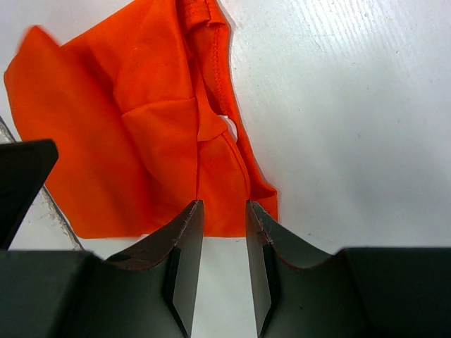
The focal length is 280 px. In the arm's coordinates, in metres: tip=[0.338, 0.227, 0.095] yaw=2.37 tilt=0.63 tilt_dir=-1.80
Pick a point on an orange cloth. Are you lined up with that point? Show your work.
Orange cloth: at (129, 98)
Spot straight below the gripper: (263, 160)
Offset right in the picture ~ -0.112 m
Offset up in the picture ~ 0.050 m
Picture right, in the arm's axes = (cos(yaw), sin(yaw)) = (cos(2.37), sin(2.37)) = (-0.717, 0.697)
Picture up, in the arm's axes = (-sin(yaw), cos(yaw)) = (-0.697, -0.717)
Move = offset right * picture right + offset up * picture up = -0.112 * (-0.717, 0.697) + 0.050 * (-0.697, -0.717) = (0.045, -0.114) m
Target = tip + move = (0.338, 0.227) + (0.045, -0.114) = (0.383, 0.113) m
Distance to move = sqrt(0.045**2 + (-0.114)**2) = 0.123 m
Lined up (within 0.02 m)? 0.123 >= 0.02, so no
